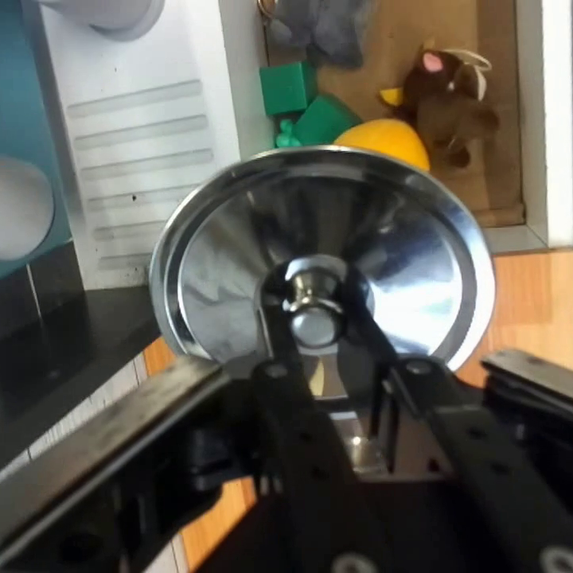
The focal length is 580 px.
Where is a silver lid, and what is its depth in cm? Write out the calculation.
Pixel: (322, 220)
Endpoints: (153, 250), (490, 260)
Size in the image = sqrt((490 - 153)^2 + (260 - 250)^2) = 337 px
True size: about 9.5 cm
Depth = focal length * true size / size in the image = 580 * 9.5 / 337 = 16.4 cm
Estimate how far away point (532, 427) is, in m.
0.11
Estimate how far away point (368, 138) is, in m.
0.35
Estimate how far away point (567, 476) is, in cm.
10.9
